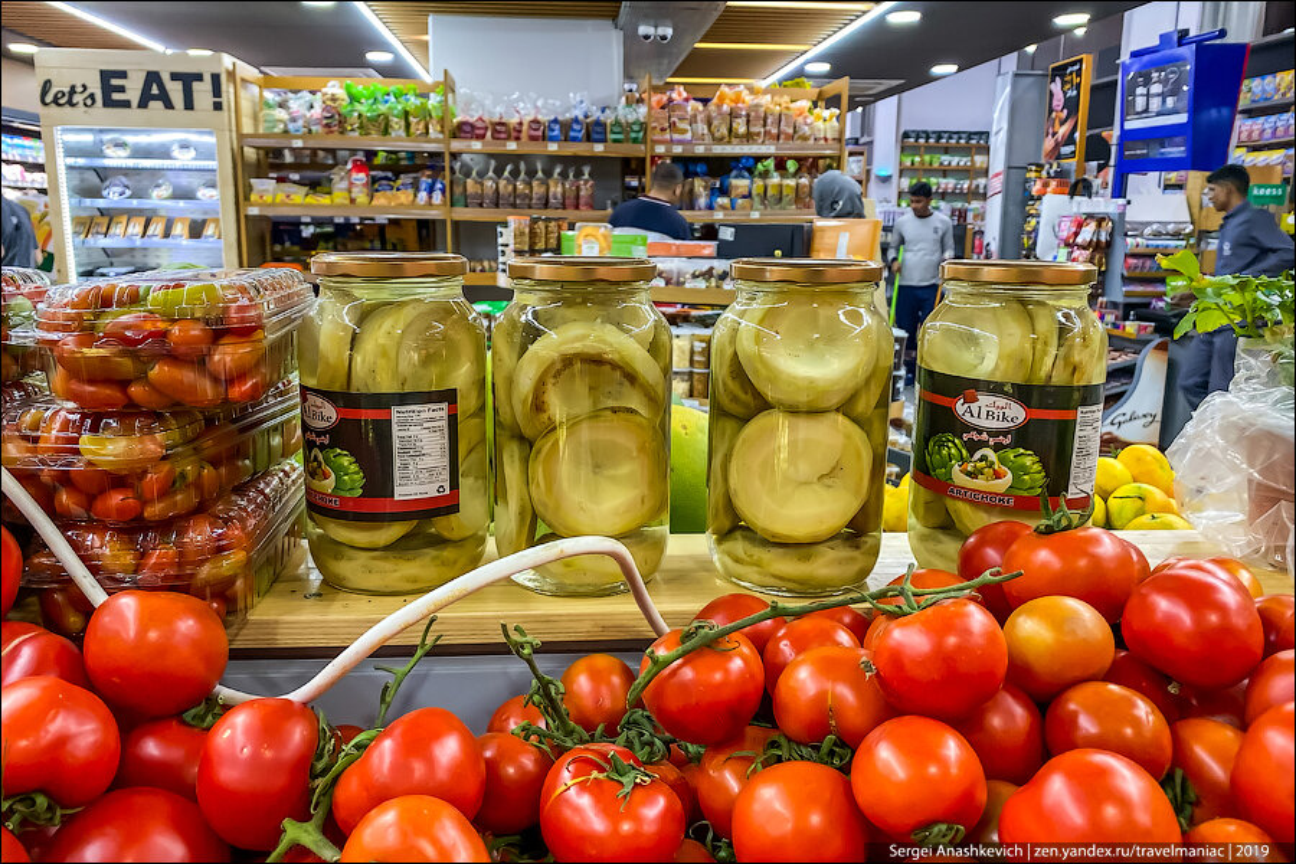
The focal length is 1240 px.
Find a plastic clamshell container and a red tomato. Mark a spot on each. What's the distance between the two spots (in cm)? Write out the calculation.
Plastic clamshell container: at (190, 550), depth ≈ 66.8 cm
Red tomato: at (1076, 569), depth ≈ 60.6 cm
Gap in the image plane ≈ 45.6 cm
Depth gap = 66.8 - 60.6 = 6.2 cm
Straight-line distance = √(gap in the image plane² + depth gap²) = √(45.6² + 6.2²) = 46.0 cm
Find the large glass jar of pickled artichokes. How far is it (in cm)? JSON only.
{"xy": [393, 422], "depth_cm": 68.5}
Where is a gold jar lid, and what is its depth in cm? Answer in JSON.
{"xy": [1020, 272], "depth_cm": 72.1}
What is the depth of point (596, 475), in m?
0.70
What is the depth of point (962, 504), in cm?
73.3
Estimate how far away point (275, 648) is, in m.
0.69
